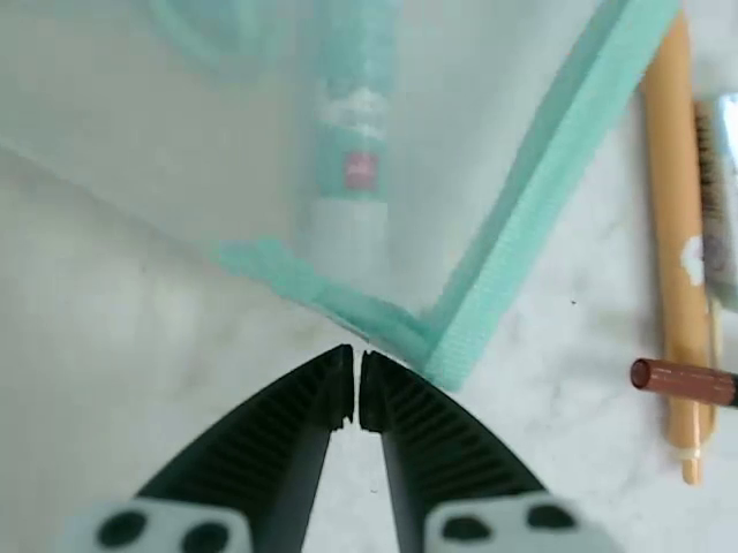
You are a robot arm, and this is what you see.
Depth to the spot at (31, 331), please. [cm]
14.6 cm
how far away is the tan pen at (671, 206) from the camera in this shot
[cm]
13.7 cm
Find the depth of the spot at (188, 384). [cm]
15.1 cm
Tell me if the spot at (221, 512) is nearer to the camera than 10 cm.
yes
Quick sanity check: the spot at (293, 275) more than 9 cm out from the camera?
yes
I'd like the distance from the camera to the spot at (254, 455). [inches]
3.7 in
